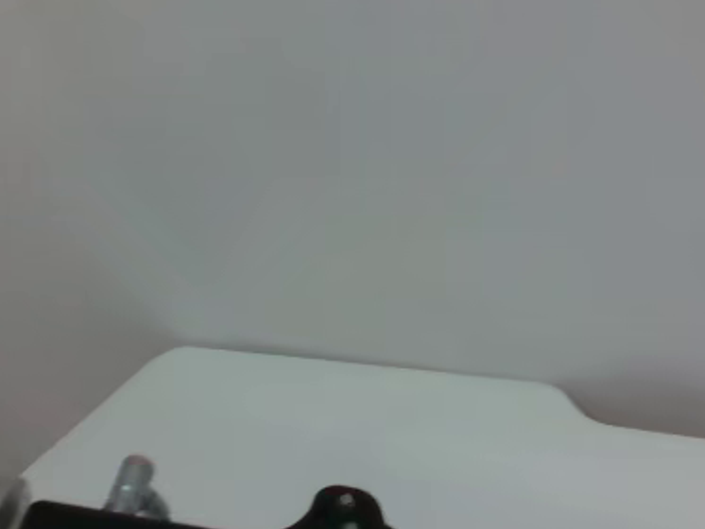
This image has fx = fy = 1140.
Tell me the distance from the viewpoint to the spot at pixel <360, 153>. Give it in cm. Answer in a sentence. The spot at pixel <360, 153> appears at a camera distance of 58.0 cm.
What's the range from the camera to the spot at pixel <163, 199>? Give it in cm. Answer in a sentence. The spot at pixel <163, 199> sits 71.4 cm from the camera.
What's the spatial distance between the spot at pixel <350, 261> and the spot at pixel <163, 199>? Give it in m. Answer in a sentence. The spot at pixel <350, 261> and the spot at pixel <163, 199> are 0.142 m apart.
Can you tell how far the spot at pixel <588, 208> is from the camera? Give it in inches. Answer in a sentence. Seen from the camera, the spot at pixel <588, 208> lies at a depth of 20.2 in.
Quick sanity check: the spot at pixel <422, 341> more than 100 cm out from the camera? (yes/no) no
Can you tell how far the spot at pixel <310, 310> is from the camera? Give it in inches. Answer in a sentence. The spot at pixel <310, 310> is at a depth of 27.6 in.
